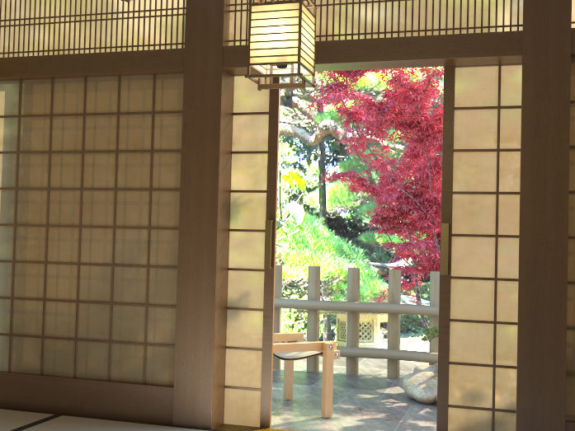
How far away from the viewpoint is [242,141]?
4709 mm

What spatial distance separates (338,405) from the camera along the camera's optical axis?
18.7 ft

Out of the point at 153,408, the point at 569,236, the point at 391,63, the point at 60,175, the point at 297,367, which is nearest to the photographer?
the point at 569,236

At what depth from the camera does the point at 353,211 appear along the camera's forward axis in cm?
1057

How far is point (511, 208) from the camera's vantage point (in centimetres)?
419

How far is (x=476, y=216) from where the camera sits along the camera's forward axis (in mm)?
4246

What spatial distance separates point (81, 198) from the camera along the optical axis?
4.92 m

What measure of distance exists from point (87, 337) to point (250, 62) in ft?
8.73

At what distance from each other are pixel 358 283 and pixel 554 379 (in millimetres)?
3287

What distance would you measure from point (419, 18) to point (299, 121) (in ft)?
21.0

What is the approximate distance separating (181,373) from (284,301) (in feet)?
8.84

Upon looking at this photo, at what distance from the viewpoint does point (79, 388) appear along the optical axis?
4.81 m

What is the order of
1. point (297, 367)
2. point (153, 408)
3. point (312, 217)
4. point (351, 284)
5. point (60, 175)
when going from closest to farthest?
1. point (153, 408)
2. point (60, 175)
3. point (351, 284)
4. point (297, 367)
5. point (312, 217)

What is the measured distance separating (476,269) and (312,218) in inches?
253

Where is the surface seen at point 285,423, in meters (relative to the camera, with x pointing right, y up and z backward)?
(-0.02, -1.45, -5.09)

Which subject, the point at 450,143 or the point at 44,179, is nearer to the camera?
the point at 450,143

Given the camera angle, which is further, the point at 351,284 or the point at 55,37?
the point at 351,284

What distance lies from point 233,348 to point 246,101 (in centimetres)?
158

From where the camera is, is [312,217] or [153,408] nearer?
[153,408]

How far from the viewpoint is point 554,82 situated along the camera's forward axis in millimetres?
3951

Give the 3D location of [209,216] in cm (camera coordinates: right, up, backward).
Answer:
(-48, -1, -453)

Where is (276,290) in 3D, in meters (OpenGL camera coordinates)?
(-0.11, -0.75, -7.30)

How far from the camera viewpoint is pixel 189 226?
15.0 ft
